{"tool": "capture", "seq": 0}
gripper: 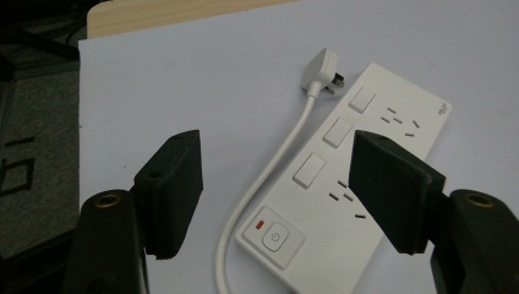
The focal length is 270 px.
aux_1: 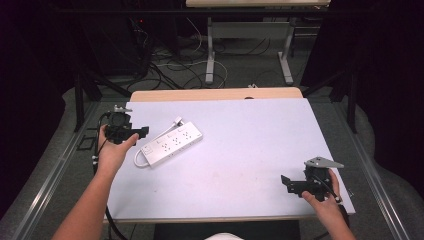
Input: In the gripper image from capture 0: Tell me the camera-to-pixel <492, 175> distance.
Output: 23.6 cm.
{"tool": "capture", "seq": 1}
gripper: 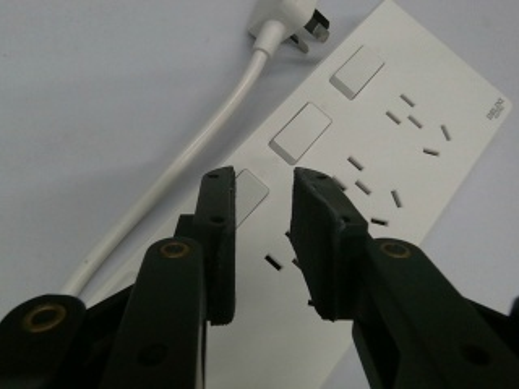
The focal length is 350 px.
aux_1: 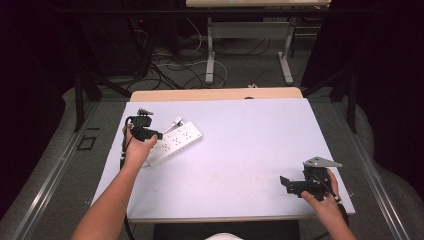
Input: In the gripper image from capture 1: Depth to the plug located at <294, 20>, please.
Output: 16.3 cm.
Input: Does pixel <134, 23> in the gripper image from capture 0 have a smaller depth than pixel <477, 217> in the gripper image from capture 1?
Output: No.
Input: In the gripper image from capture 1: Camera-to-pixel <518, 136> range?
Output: 20.9 cm.
